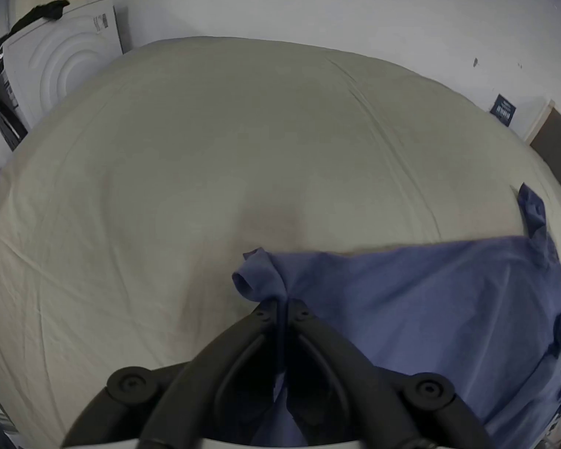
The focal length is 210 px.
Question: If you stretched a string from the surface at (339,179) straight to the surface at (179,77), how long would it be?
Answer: 14.3 inches

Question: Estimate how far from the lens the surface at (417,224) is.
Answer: 6.5 inches

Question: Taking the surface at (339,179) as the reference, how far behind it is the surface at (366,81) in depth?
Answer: 6.8 inches

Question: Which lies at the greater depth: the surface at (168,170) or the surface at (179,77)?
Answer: the surface at (179,77)

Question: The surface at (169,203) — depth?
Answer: 6.1 inches

